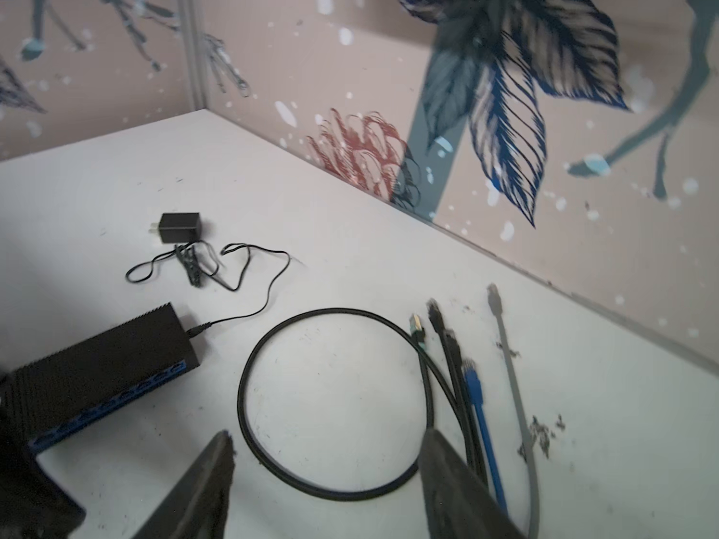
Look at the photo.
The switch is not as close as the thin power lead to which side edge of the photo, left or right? right
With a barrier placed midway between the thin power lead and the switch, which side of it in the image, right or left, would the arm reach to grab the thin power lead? right
